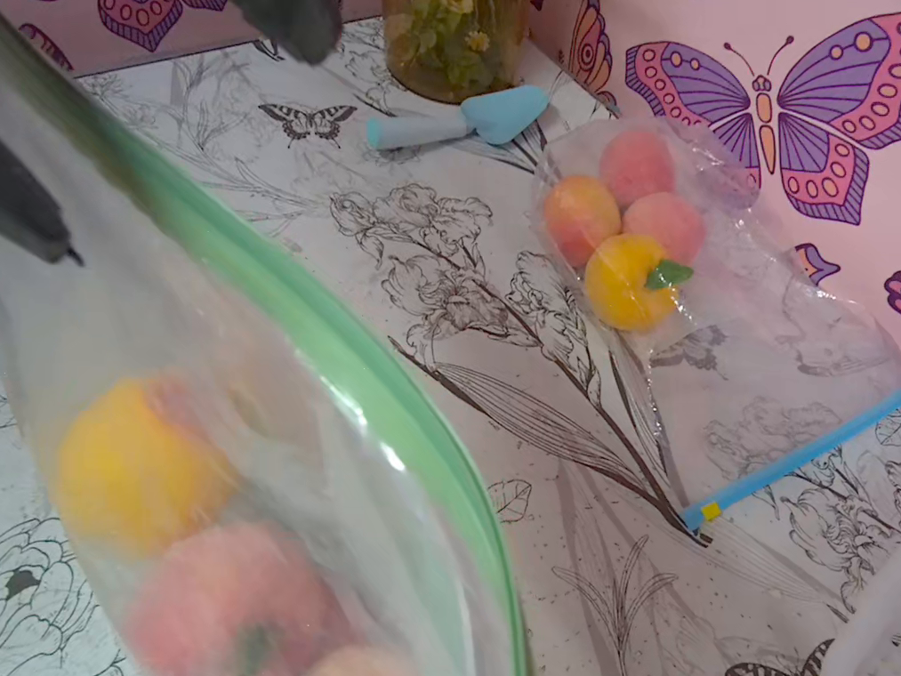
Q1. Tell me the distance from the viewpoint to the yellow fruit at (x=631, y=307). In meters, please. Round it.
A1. 0.46m.

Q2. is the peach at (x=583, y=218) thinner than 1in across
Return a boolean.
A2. False

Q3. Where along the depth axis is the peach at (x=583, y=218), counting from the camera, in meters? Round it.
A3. 0.48m.

